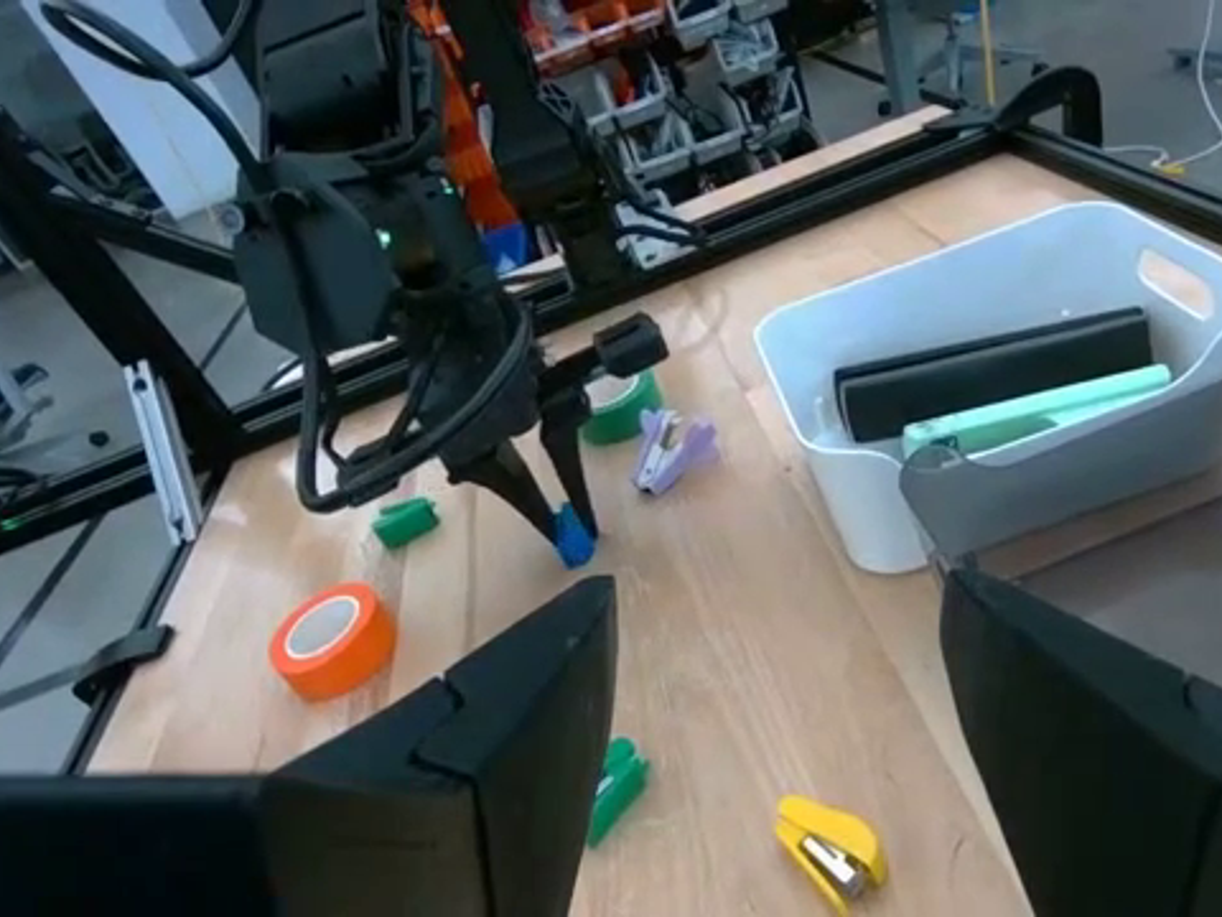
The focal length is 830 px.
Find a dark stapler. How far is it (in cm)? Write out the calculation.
Location: (996, 375)
Edges: (841, 409), (1149, 340)
Size in the image = √((1149 - 841)² + (409 - 340)²) = 316 px
Real size ≈ 14.6 cm
Depth = focal length · real size / size in the image = 830 · 14.6 / 316 = 38.3 cm
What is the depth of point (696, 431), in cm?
47.9
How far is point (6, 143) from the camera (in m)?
0.550
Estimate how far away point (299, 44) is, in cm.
35.9
